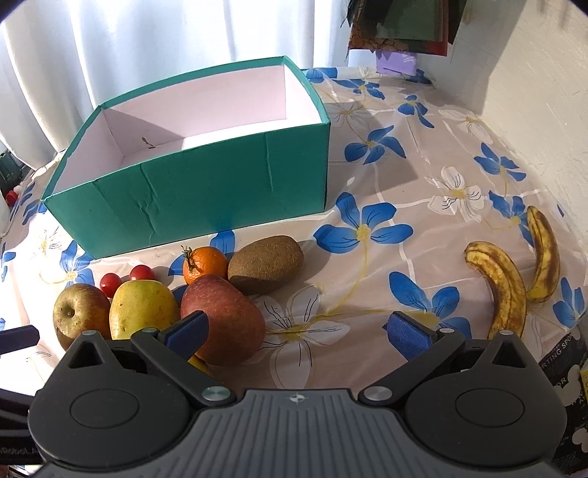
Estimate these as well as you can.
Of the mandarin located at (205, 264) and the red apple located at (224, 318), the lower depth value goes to the red apple.
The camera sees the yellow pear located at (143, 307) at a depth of 0.176 metres.
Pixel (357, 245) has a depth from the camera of 0.267 metres.
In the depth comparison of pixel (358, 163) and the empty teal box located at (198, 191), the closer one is the empty teal box located at (198, 191).
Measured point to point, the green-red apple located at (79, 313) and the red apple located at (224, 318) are 0.136 metres apart.
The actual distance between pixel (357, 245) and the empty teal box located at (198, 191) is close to 0.157 metres.
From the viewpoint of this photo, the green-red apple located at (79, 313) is 0.171 metres away.
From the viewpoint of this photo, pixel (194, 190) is 0.218 metres away.
